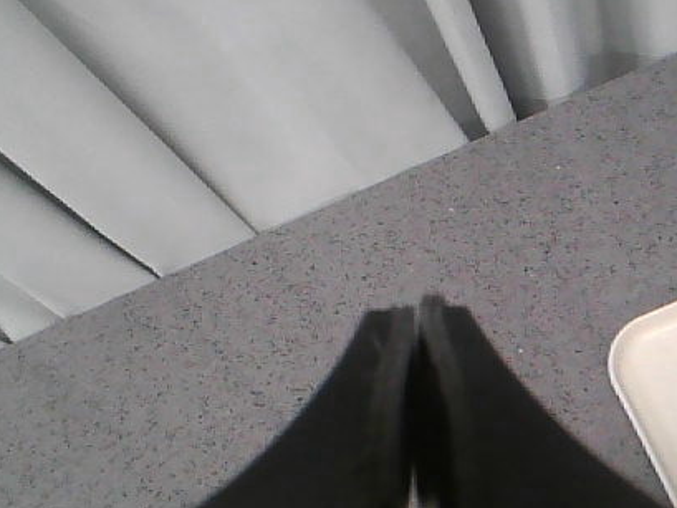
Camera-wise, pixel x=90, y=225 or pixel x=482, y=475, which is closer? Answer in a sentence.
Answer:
Pixel x=482, y=475 sits closer.
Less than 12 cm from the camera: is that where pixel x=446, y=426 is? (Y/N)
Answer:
Y
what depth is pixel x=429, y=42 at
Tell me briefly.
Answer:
Roughly 59.0 cm from the viewpoint.
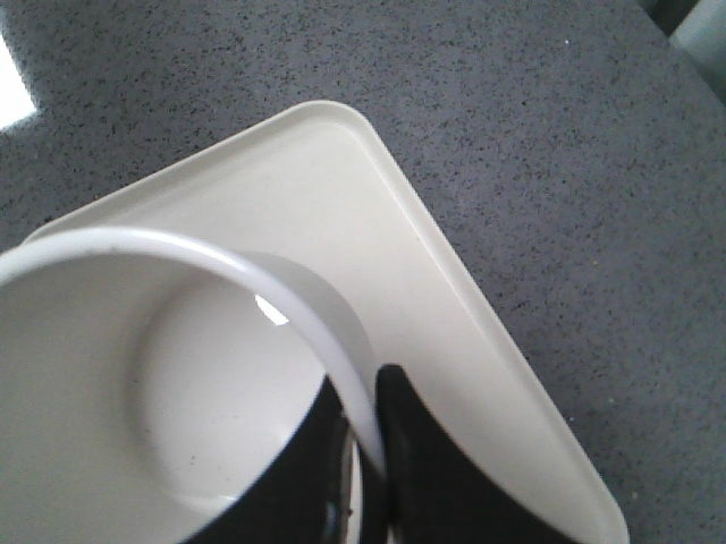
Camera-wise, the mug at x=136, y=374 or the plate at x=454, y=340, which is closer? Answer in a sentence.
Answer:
The mug sits closer.
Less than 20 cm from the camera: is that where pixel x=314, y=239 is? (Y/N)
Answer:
N
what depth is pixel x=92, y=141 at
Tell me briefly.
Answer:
Roughly 34.0 cm from the viewpoint.
